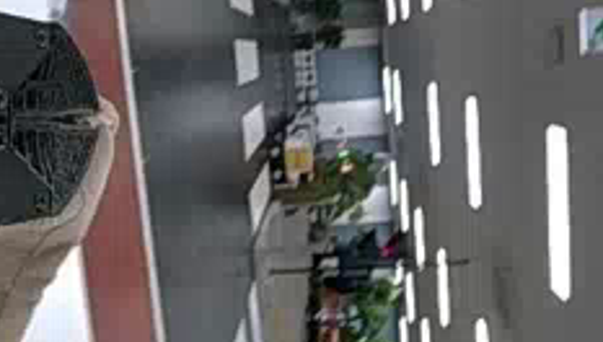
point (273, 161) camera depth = 9072 mm
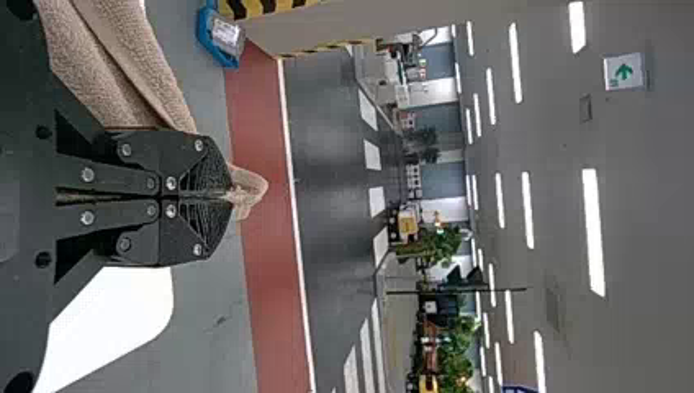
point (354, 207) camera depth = 5323 mm
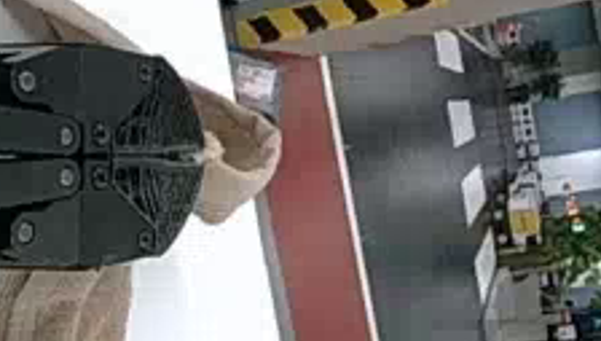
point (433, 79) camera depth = 5878 mm
